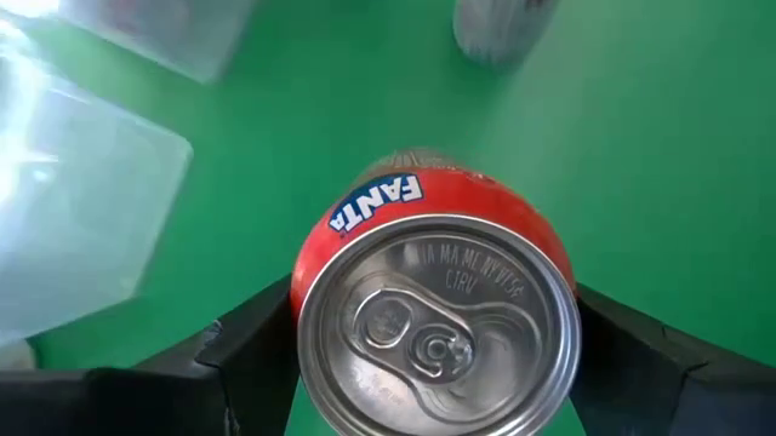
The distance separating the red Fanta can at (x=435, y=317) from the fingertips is 0.034 m.
